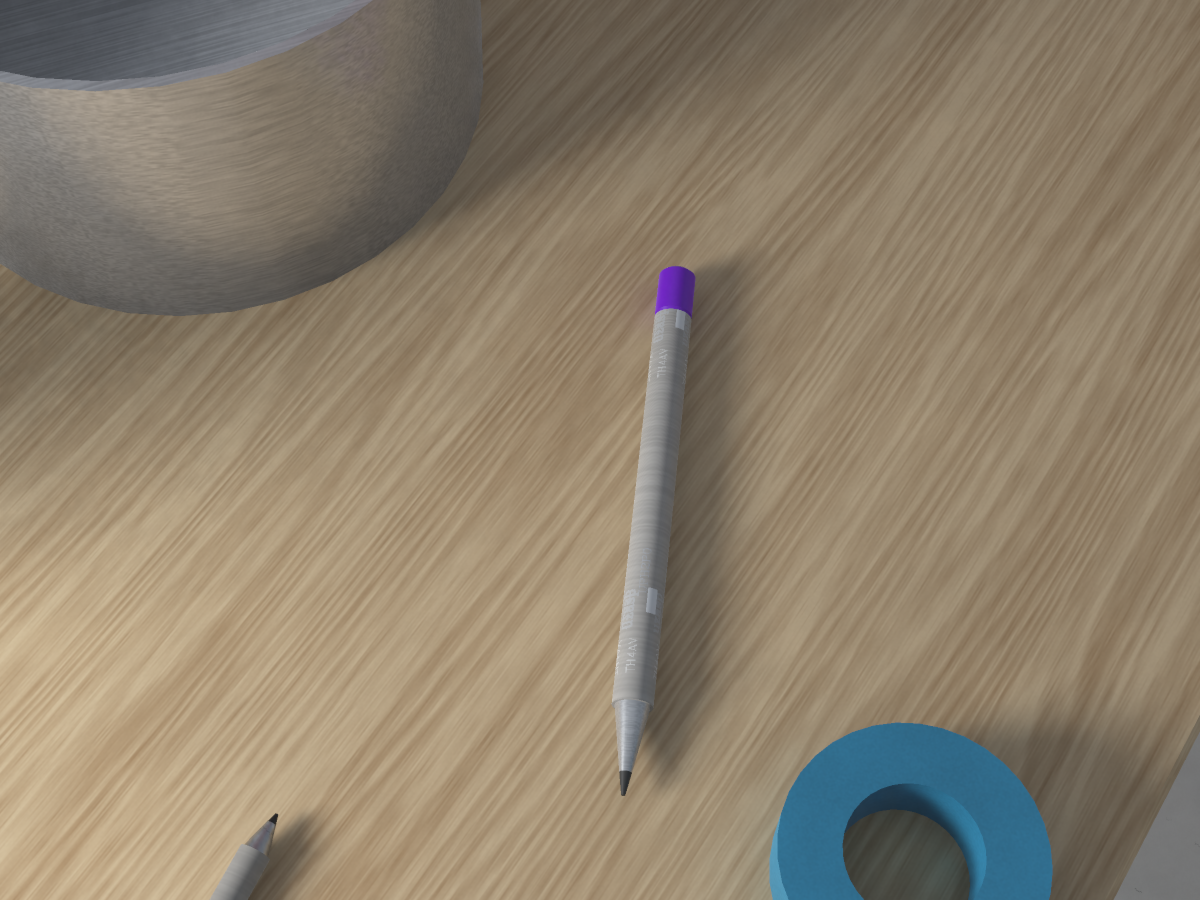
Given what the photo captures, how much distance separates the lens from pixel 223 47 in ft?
1.71

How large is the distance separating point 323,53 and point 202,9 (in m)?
0.14

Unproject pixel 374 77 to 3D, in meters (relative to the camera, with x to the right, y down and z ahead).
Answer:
(-0.056, -0.092, 0.431)

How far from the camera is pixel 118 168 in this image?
420 millimetres

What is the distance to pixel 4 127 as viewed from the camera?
0.41m

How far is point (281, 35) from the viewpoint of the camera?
52.4 cm

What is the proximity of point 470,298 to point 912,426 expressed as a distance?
0.13 meters

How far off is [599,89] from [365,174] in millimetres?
95

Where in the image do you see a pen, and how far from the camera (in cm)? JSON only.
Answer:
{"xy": [652, 516], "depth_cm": 43.8}

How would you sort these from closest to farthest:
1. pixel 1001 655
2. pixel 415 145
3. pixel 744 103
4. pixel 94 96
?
pixel 94 96 → pixel 1001 655 → pixel 415 145 → pixel 744 103

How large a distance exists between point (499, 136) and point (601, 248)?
0.05 m

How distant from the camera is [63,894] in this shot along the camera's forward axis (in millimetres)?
400

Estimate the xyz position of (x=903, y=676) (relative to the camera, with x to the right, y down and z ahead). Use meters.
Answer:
(0.075, 0.056, 0.429)

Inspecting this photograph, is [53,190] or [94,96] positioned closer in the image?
[94,96]

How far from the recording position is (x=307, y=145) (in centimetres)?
43.2

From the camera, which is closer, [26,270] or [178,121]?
[178,121]

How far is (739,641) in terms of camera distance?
0.43m

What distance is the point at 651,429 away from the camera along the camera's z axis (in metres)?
0.45
